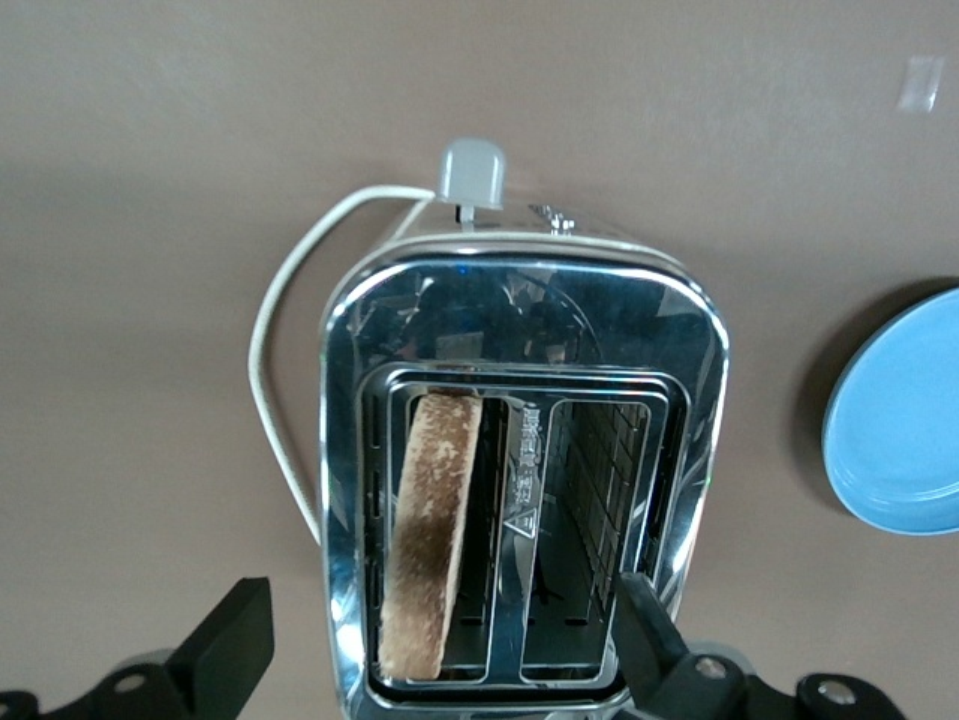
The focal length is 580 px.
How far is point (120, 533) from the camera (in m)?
0.431
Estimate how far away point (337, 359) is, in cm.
20.2
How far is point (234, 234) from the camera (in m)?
0.359
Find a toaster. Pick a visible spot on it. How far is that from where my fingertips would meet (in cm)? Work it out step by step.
Where the fingertips would meet: pixel (448, 586), depth ≈ 16.4 cm
Toaster: pixel (531, 308), depth ≈ 19.6 cm
Forward = object depth - fingertip depth = 19.6 - 16.4 = 3.2 cm
Right of the fingertips ≈ 2.6 cm
Down from the fingertips ≈ -8.2 cm
Total distance = √(forward² + right² + down²) = √(3.2² + 2.6² + (-8.2)²) = 9.2 cm
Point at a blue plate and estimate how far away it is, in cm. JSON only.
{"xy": [890, 434], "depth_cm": 42.8}
